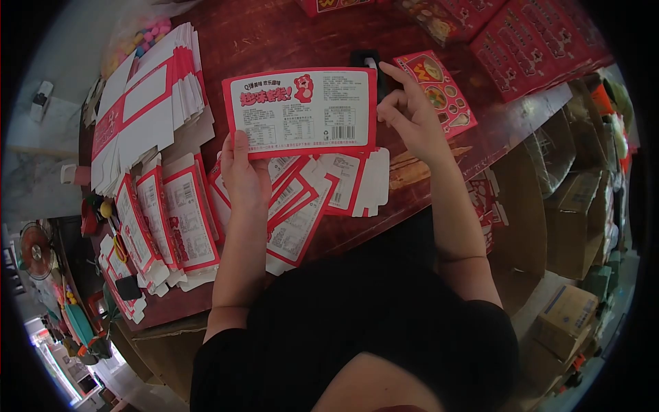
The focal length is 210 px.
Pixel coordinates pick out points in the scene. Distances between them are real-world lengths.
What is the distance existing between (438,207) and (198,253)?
1.485ft

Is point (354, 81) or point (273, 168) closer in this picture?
point (354, 81)

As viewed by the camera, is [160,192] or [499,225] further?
[499,225]

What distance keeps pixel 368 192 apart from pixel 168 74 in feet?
1.76

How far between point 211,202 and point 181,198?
70mm

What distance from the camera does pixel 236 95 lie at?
0.24 meters

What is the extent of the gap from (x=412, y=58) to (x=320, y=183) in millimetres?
348

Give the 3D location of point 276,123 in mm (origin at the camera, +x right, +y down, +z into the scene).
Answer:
(-65, -105, 269)

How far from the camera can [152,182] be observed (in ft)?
1.07

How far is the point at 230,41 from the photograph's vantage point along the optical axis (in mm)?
420

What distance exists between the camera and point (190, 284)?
431mm

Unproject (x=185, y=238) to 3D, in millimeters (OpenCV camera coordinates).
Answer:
(-287, 77, 363)

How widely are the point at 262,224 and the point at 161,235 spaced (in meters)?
0.24

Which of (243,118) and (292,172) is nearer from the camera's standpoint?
(243,118)

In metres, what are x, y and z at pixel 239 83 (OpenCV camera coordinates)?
(-0.114, -0.158, 0.234)

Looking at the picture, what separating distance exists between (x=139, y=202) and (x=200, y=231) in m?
0.20

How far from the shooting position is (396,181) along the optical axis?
0.42 meters

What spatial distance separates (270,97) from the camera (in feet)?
0.81

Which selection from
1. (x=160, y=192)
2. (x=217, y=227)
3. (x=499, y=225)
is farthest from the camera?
(x=499, y=225)

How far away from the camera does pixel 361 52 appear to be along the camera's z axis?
0.34 m

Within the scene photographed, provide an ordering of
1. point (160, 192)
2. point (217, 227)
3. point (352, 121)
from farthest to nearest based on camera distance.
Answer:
point (217, 227) → point (160, 192) → point (352, 121)

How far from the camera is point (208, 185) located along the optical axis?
16.18 inches

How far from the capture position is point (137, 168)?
35.8 centimetres
